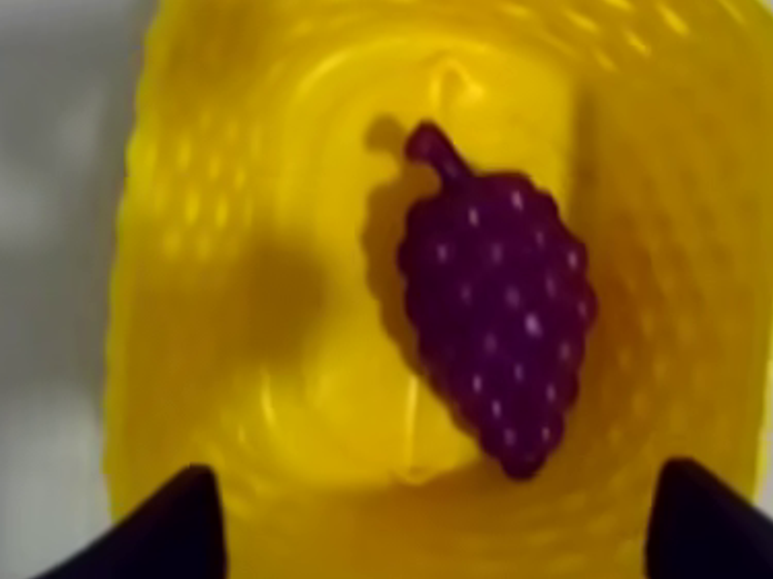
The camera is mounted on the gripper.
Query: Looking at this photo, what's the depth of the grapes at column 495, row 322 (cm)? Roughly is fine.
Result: 27 centimetres
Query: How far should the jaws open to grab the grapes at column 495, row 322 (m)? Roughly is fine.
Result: 0.07 metres
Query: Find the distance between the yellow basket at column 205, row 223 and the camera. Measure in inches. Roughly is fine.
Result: 10 inches
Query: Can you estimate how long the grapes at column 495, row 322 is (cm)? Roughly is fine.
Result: 11 centimetres
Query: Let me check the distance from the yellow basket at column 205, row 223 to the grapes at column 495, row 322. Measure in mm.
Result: 104 millimetres
